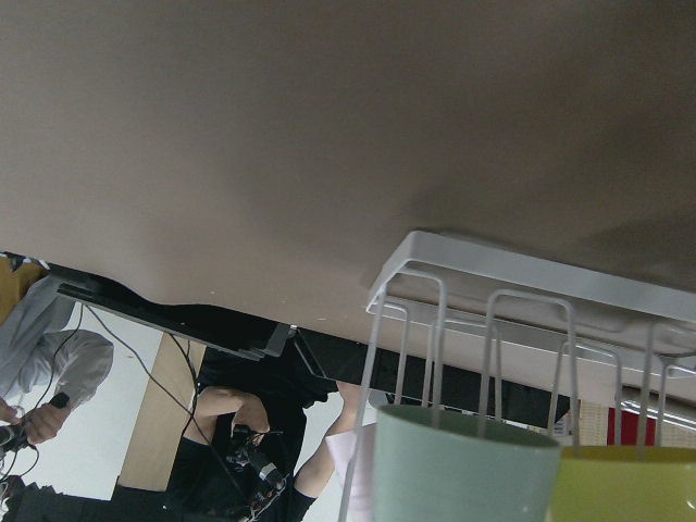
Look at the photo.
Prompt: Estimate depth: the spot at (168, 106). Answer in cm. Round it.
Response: Looks like 17 cm.

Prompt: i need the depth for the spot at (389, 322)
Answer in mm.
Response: Somewhere near 436 mm.

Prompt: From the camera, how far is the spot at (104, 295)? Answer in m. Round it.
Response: I'd say 0.52 m.

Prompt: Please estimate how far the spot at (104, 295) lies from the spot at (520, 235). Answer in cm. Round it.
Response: It's about 45 cm.

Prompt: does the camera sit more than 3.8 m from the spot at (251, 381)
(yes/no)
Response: No

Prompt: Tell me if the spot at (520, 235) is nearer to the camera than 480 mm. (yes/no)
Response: Yes

